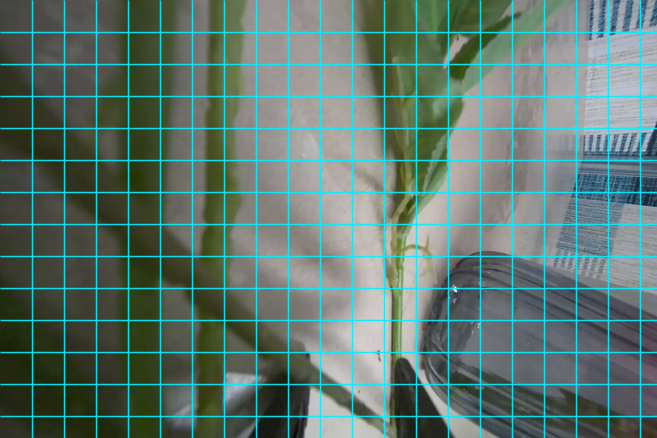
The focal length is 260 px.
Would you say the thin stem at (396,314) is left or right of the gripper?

right

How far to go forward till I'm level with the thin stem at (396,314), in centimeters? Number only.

3.8

